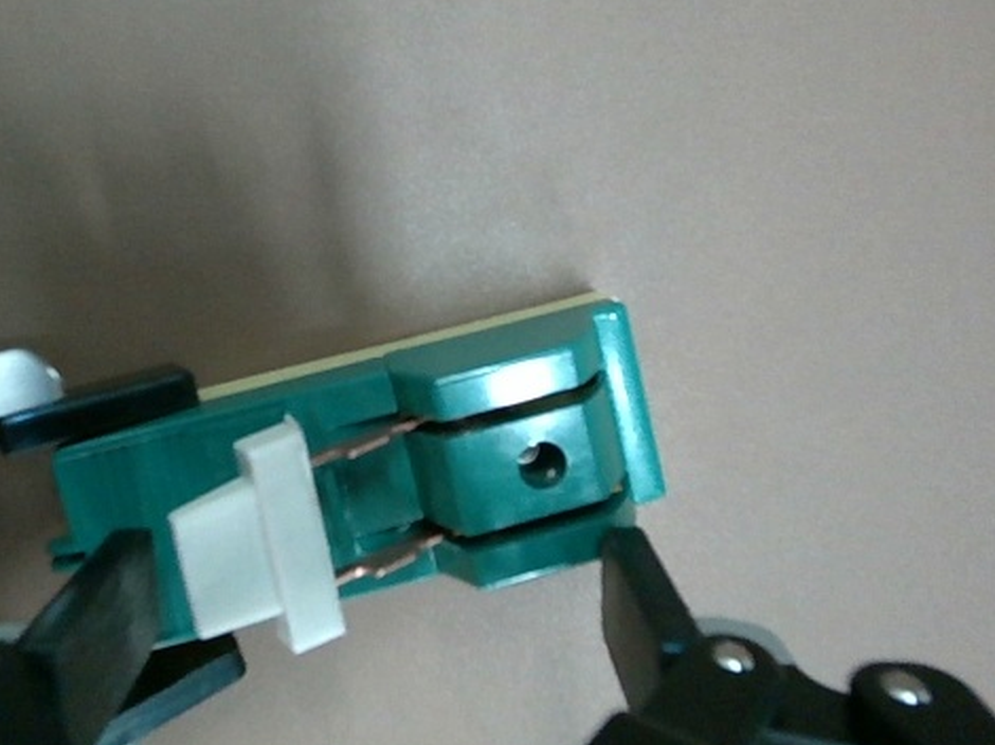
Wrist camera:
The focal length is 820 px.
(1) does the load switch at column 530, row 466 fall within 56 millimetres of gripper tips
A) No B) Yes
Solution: B
